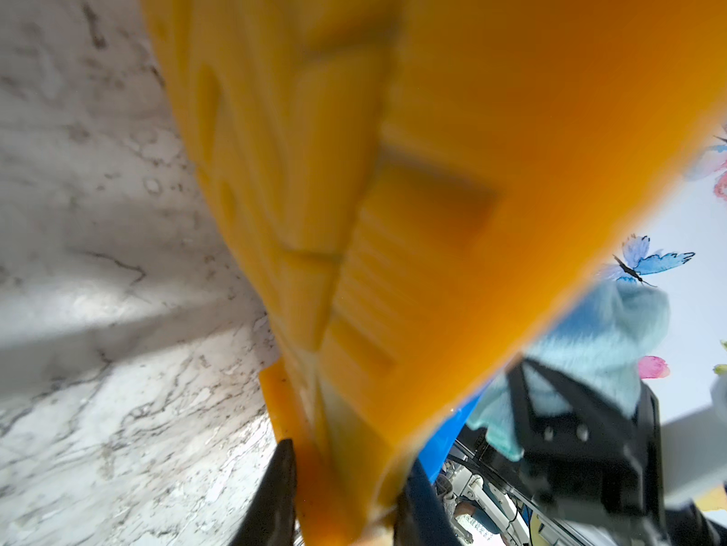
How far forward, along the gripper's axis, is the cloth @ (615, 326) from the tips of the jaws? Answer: 8.8 centimetres
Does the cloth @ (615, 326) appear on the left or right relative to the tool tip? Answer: Right
